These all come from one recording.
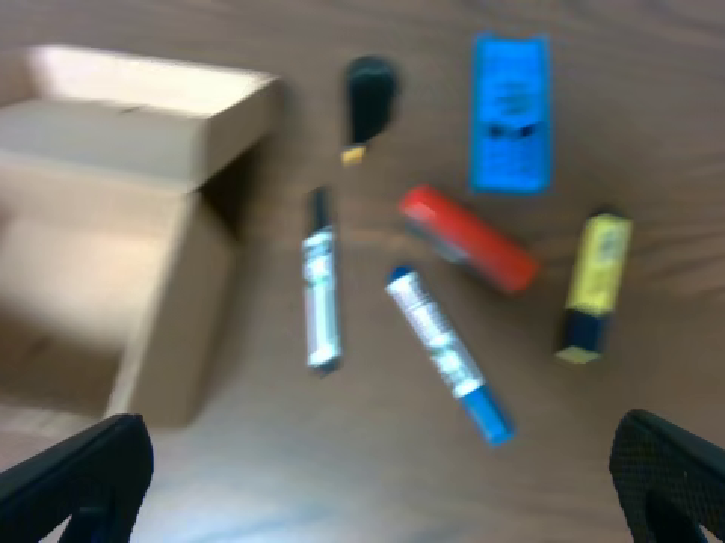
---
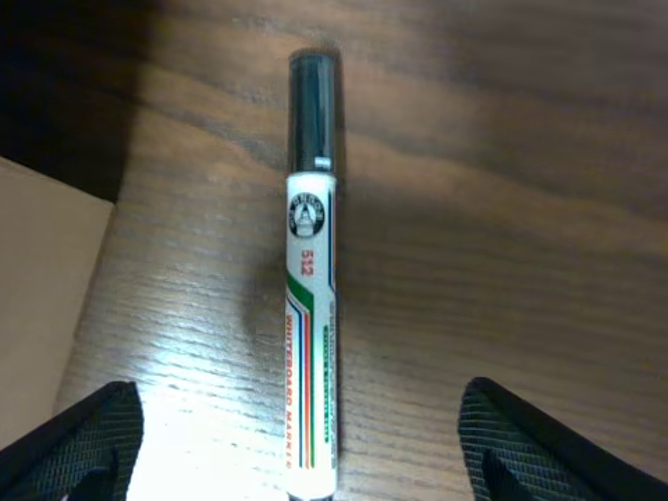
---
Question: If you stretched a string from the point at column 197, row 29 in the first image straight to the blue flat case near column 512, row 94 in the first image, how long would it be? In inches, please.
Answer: The distance separating the point at column 197, row 29 in the first image and the blue flat case near column 512, row 94 in the first image is roughly 11.2 inches.

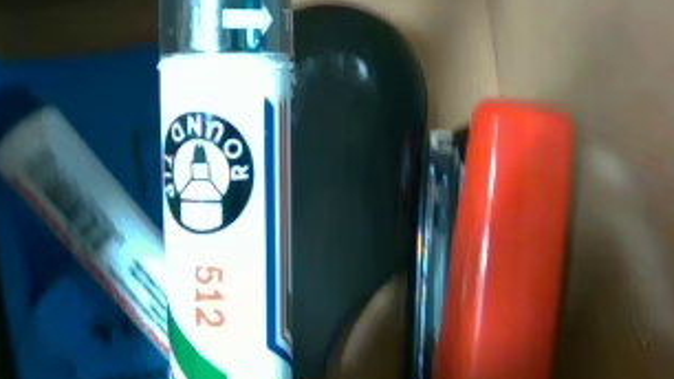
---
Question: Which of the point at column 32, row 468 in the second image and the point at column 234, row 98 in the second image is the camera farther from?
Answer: For the point at column 32, row 468 in the second image versus the point at column 234, row 98 in the second image, the deeper object is the point at column 234, row 98 in the second image.

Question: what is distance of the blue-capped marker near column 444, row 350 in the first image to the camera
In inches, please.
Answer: Looking through the camera, the blue-capped marker near column 444, row 350 in the first image is about 13.3 inches away.

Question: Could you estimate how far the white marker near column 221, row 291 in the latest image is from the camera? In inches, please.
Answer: The white marker near column 221, row 291 in the latest image sits 2.9 inches from the camera.

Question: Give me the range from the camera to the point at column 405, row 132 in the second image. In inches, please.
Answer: Relative to the camera, the point at column 405, row 132 in the second image sits at a depth of 5.9 inches.

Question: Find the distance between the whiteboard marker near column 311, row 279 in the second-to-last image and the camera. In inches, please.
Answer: In camera coordinates, the whiteboard marker near column 311, row 279 in the second-to-last image has a depth of 5.1 inches.

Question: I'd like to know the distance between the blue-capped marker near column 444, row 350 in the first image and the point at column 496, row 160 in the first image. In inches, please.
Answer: The estimated distance from the point at column 496, row 160 in the first image to the blue-capped marker near column 444, row 350 in the first image is 6.0 inches.

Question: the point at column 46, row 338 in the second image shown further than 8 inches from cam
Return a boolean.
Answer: false

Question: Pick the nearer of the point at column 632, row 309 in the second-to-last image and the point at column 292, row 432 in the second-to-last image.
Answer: Of the point at column 292, row 432 in the second-to-last image and the point at column 632, row 309 in the second-to-last image, the one nearer the lens is the point at column 292, row 432 in the second-to-last image.

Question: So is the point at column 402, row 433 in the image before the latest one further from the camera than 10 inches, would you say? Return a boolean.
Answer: false

